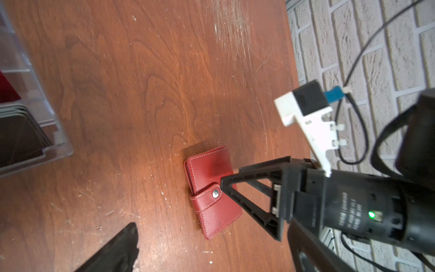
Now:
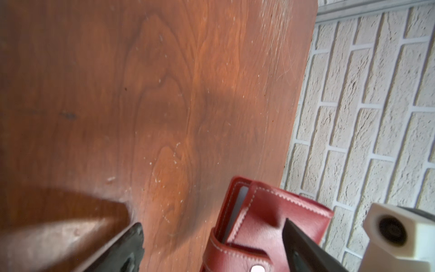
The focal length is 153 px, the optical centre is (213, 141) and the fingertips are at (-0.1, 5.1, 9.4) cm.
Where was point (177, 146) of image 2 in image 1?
[182, 134]
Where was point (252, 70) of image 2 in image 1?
[225, 75]
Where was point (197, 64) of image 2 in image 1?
[180, 87]
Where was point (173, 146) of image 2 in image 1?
[180, 134]
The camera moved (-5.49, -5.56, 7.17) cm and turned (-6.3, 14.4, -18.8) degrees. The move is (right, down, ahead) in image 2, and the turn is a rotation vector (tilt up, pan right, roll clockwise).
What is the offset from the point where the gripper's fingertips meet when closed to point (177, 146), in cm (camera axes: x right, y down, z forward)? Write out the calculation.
Same point in image 1: (182, 134)
Lens distortion: small
With the camera's turn undone = (182, 134) rotated by (6.3, -14.4, 18.8) degrees = (146, 98)
Disparity in y = 98 - 146 = -48 px
Pixels from centre = 98 - 141 = -43 px
Depth = (focal length × move down - pixels from centre × move ahead) / disparity = (153 × (-5.56) - (-43) × 7.17) / (-48) = (-850.68 - (-308.31)) / (-48) = -542.37 / (-48) = 11.3 cm
Right of the camera = (x - centre x) × depth / focal length = (177 - 213) × 11.3 / 153 = -2.7 cm
Down from the camera = (y - centre y) × depth / focal length = (146 - 141) × 11.3 / 153 = 0.4 cm
From the fingertips = (right, down, depth) - fingertips = (-2.7, 0.4, 11.3) - (-0.1, 5.1, 9.4) = (-2.6, -4.7, 1.9) cm
Between the fingers? no
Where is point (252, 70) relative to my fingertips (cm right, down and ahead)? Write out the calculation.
Same point in image 1: (225, 75)
Lens distortion: small
With the camera's turn undone = (225, 75) rotated by (6.3, -14.4, 18.8) degrees = (211, 56)
Disparity in x = 211 - 252 = -41 px
Pixels from centre = 211 - 213 = -2 px
Depth = (focal length × move right - pixels from centre × move ahead) / disparity = (153 × (-5.49) - (-2) × 7.17) / (-41) = (-839.97 - (-14.34)) / (-41) = -825.63 / (-41) = 20.1 cm
Right of the camera ≈ 5.1 cm
Down from the camera ≈ -8.8 cm
From the fingertips = (right, down, depth) - fingertips = (5.1, -8.8, 20.1) - (-0.1, 5.1, 9.4) = (5.2, -13.9, 10.7) cm
Between the fingers? no
